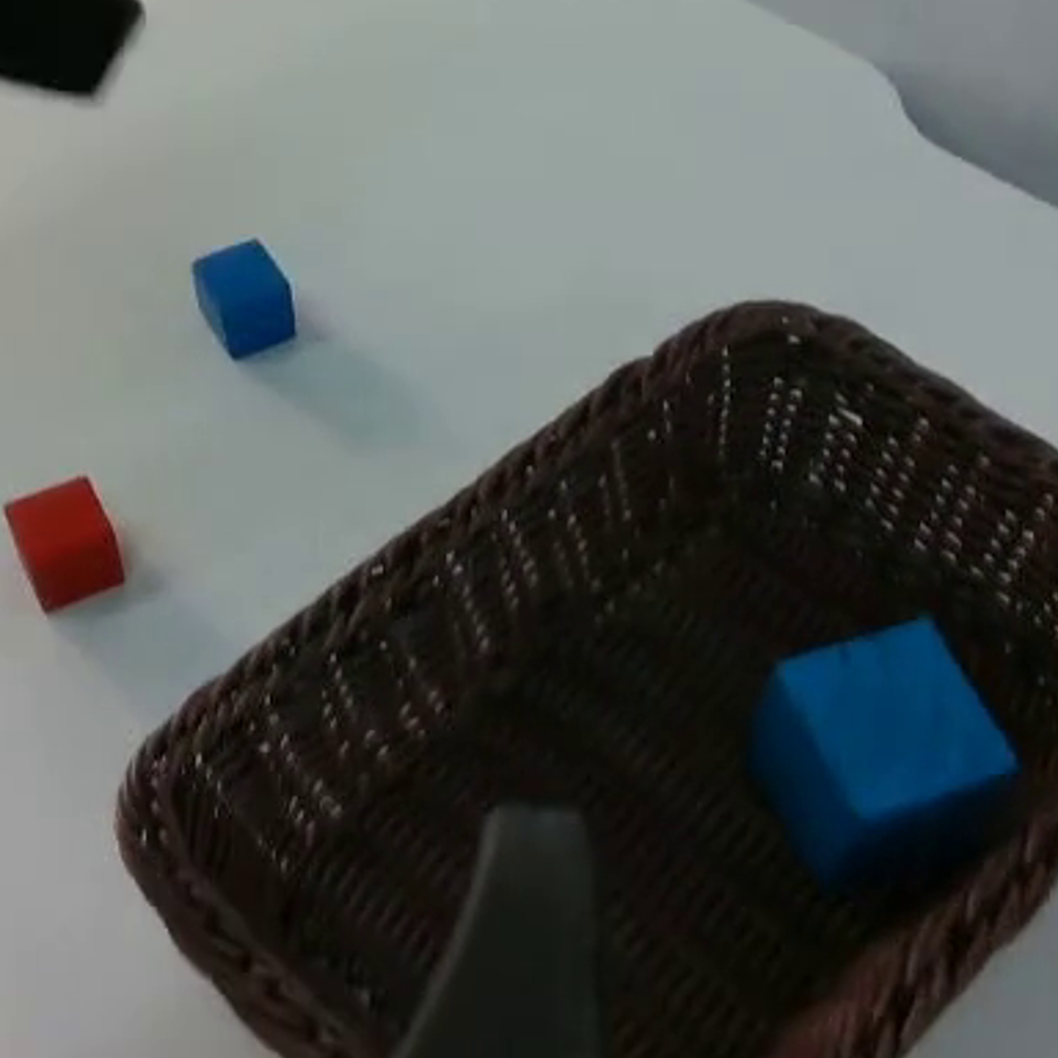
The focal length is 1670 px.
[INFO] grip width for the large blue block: 69 millimeters.
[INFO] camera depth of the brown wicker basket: 491 millimeters.
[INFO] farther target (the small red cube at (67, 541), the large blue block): The small red cube.
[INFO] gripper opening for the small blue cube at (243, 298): 33 millimeters.
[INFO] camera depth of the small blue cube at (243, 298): 621 millimeters.
